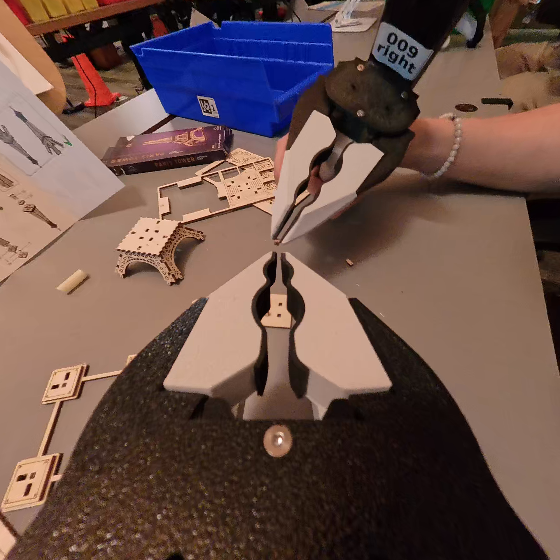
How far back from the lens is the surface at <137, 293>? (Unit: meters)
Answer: About 0.230m
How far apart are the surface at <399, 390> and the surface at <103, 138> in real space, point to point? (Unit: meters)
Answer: About 0.600m
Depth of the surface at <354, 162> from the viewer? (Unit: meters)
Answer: About 0.172m
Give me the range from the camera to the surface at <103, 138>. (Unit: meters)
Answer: About 0.439m
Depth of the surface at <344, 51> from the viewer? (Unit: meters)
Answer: About 0.686m
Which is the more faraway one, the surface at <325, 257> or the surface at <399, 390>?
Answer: The surface at <325, 257>
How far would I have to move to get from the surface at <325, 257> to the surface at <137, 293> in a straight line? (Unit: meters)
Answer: About 0.190m
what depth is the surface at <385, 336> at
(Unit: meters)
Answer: About 0.080m
